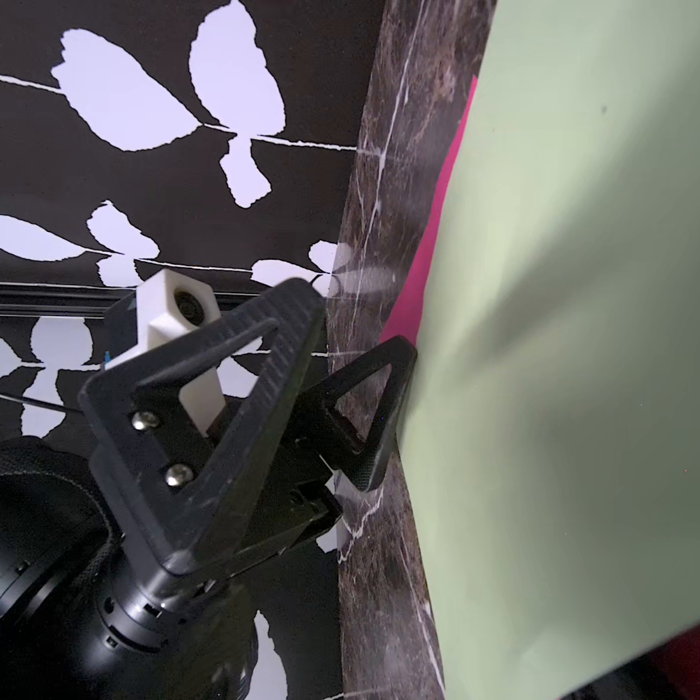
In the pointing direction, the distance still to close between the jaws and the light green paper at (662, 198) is 1.5 cm.
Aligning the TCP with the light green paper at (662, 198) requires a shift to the right.
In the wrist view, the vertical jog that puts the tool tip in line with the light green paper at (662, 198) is 8.0 cm up.
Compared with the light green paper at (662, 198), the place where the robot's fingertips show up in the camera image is lower.
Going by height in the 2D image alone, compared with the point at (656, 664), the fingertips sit higher.
